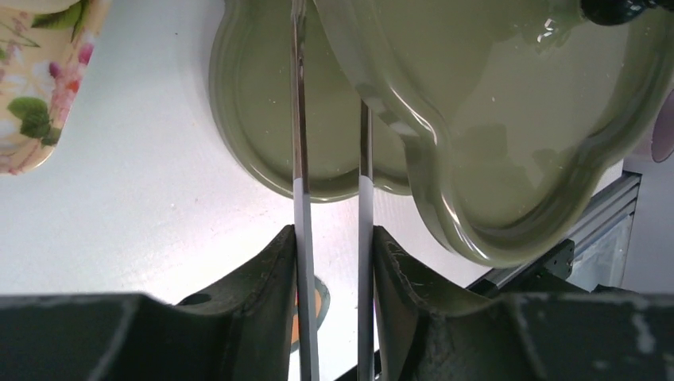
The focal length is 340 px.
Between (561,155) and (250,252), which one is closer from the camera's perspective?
(561,155)

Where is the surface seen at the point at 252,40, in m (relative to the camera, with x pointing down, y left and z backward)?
(-0.093, 0.053, -0.209)

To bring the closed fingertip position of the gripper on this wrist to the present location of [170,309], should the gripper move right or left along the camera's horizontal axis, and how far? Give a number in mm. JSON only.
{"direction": "left", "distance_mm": 19}

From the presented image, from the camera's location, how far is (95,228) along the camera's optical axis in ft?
0.666

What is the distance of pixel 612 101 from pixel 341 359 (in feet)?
1.007

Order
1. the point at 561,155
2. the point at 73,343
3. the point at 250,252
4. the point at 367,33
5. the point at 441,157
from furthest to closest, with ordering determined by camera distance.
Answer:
the point at 250,252, the point at 561,155, the point at 441,157, the point at 367,33, the point at 73,343

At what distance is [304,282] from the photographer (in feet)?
0.425

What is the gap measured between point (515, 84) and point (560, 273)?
474 mm

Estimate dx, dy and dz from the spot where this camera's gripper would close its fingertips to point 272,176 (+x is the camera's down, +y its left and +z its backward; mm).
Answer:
(-28, 45, -87)

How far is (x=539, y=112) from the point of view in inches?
6.51

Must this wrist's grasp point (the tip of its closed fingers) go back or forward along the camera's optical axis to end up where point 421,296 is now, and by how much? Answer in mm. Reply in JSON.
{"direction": "back", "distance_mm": 76}

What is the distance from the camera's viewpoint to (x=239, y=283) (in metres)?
0.085

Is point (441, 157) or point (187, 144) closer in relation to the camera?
point (441, 157)

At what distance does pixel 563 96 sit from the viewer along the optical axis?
17.2 cm

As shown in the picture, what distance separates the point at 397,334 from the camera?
8.6cm

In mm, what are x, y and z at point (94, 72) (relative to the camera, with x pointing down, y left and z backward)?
(-64, 132, -182)

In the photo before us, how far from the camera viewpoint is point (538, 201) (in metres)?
0.187

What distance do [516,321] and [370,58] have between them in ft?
0.289

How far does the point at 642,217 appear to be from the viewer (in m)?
0.617

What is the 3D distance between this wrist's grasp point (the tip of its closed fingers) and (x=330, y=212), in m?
0.135

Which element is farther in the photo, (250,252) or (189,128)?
(250,252)

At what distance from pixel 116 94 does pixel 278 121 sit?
9.5 cm

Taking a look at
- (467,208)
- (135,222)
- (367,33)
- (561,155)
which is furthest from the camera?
(135,222)

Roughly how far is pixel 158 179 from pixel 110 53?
0.075 m

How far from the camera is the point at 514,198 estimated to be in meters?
0.173

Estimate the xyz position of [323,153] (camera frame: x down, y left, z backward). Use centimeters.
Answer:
(-2.9, 1.2, -26.1)
